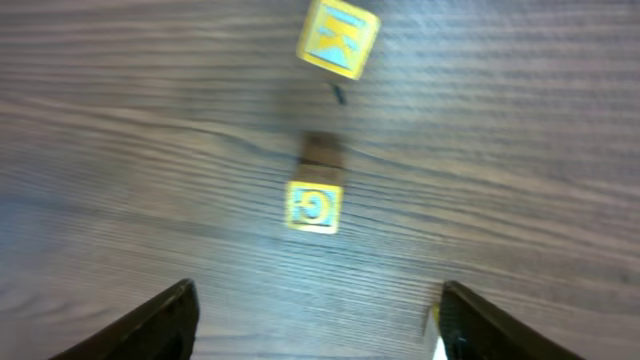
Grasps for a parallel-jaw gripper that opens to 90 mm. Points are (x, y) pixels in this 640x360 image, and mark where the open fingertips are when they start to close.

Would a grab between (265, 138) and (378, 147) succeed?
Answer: No

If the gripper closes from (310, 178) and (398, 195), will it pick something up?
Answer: No

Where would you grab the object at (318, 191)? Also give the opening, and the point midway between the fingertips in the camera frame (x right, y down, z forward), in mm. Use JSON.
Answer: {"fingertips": [[278, 188], [357, 197]], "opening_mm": 49, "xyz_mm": [0, 9, 203]}

